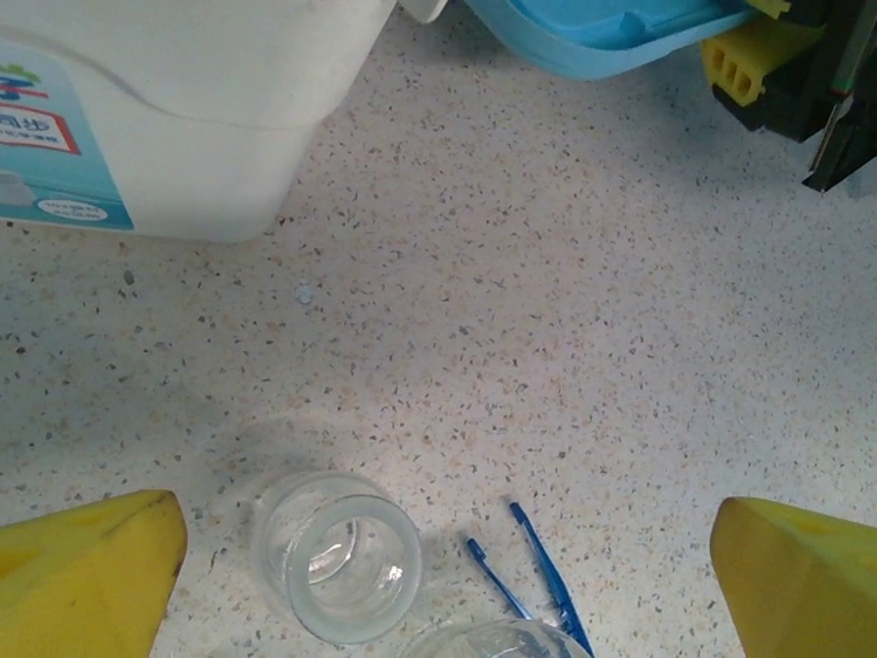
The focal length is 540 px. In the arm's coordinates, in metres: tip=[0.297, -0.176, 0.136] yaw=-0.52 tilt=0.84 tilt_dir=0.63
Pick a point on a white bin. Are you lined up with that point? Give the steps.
White bin: pixel (159, 117)
Spot straight below the gripper: (370, 509)
Gap right in the image: about -0.057 m
Gap up in the image: about 0.082 m
Image right, in the arm's axes = (cos(yaw), sin(yaw)) = (cos(-0.52), sin(-0.52)) = (0.868, -0.497)
Image up, in the arm's axes = (-sin(yaw), cos(yaw)) = (0.497, 0.868)
Move = gap right * image right + gap up * image up = -0.057 * (0.868, -0.497) + 0.082 * (0.497, 0.868) = (-0.009, 0.100) m
New position = tip + move = (0.297, -0.176) + (-0.009, 0.100) = (0.288, -0.076) m
Length of the move = sqrt((-0.009)^2 + 0.100^2) = 0.100 m
Lined up (within 0.02 m)? 0.100 >= 0.02, so no
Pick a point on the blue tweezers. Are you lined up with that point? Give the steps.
Blue tweezers: pixel (570, 624)
Spot straight below the gripper: (370, 509)
Gap right in the image: about 0.111 m
Gap up in the image: about -0.053 m
Image right, in the arm's axes = (cos(yaw), sin(yaw)) = (cos(-0.52), sin(-0.52)) = (0.868, -0.497)
Image up, in the arm's axes = (-sin(yaw), cos(yaw)) = (0.497, 0.868)
Move = gap right * image right + gap up * image up = 0.111 * (0.868, -0.497) + (-0.053) * (0.497, 0.868) = (0.070, -0.101) m
New position = tip + move = (0.297, -0.176) + (0.070, -0.101) = (0.367, -0.277) m
Length of the move = sqrt(0.070^2 + (-0.101)^2) = 0.123 m
Lined up (within 0.02 m)? 0.123 >= 0.02, so no
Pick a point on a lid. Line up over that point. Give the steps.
Lid: pixel (585, 40)
Spot straight below the gripper: (370, 509)
Gap right in the image: about 0.079 m
Gap up in the image: about 0.173 m
Image right, in the arm's axes = (cos(yaw), sin(yaw)) = (cos(-0.52), sin(-0.52)) = (0.868, -0.497)
Image up, in the arm's axes = (-sin(yaw), cos(yaw)) = (0.497, 0.868)
Move = gap right * image right + gap up * image up = 0.079 * (0.868, -0.497) + 0.173 * (0.497, 0.868) = (0.155, 0.111) m
New position = tip + move = (0.297, -0.176) + (0.155, 0.111) = (0.452, -0.065) m
Length of the move = sqrt(0.155^2 + 0.111^2) = 0.191 m
Lined up to begin with (within 0.02 m)? 0.191 >= 0.02, so no
